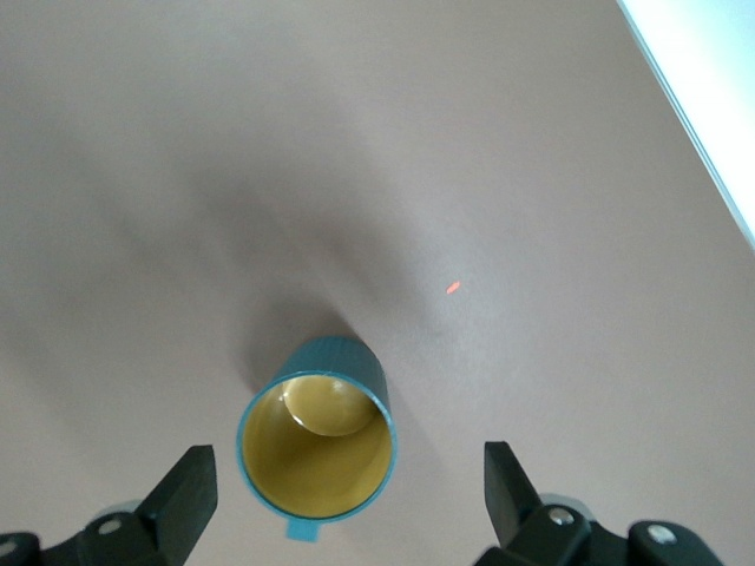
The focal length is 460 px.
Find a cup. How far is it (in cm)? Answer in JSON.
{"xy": [315, 439], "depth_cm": 31.8}
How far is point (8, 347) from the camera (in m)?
0.316
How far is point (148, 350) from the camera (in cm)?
31.8
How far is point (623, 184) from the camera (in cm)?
30.8
